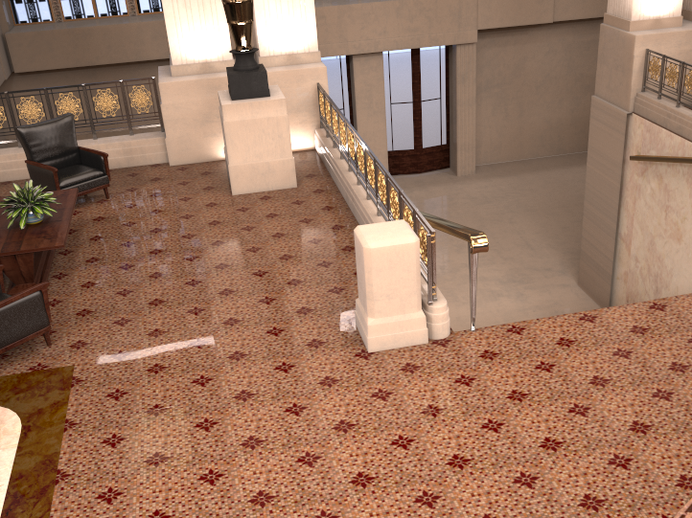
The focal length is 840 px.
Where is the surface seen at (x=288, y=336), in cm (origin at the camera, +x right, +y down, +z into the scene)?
(-43, 58, 625)

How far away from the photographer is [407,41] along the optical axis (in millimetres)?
16999

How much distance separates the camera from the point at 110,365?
605cm

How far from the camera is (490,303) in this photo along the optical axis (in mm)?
12933

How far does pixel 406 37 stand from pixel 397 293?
12.1m

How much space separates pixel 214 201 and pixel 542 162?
37.9ft

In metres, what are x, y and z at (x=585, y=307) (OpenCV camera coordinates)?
(3.60, 0.73, 12.58)

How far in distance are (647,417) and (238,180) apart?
5.40 meters

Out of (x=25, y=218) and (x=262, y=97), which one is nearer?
(x=25, y=218)

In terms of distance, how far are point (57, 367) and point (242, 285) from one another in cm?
167

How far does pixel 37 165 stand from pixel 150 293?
2729 mm

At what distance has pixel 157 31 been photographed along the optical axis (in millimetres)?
16153

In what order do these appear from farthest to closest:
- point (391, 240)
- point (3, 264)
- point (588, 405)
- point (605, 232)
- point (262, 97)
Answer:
1. point (605, 232)
2. point (262, 97)
3. point (3, 264)
4. point (391, 240)
5. point (588, 405)

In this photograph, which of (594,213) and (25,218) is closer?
(25,218)

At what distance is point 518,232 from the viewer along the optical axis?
50.5ft

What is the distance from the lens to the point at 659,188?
10641mm

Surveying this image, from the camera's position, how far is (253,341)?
6218mm

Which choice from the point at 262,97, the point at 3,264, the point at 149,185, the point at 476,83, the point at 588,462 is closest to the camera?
the point at 588,462

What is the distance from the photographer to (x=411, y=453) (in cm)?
485

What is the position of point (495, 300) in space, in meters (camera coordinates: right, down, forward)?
(2.31, 0.64, 13.01)

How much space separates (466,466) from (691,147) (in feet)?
21.7

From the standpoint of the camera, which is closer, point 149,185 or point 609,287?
point 149,185

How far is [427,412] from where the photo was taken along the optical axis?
5223 mm
